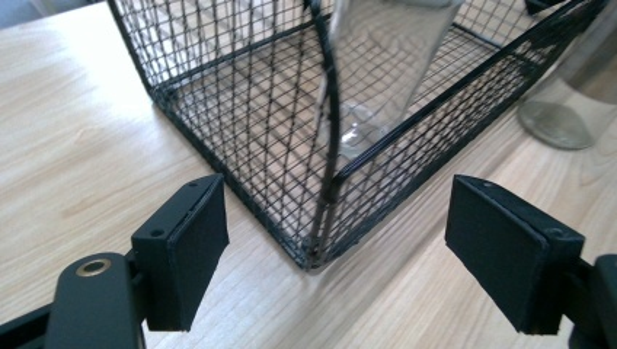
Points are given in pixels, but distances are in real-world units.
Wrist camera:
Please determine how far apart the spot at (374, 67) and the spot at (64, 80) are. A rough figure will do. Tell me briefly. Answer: My estimate is 0.27 m.
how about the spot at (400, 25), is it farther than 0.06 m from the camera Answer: yes
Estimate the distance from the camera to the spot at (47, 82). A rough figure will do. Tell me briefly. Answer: 0.26 m or so.
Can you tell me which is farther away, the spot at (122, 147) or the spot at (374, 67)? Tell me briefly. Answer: The spot at (122, 147) sits farther back.
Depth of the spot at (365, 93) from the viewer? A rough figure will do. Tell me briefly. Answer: Around 0.17 m.
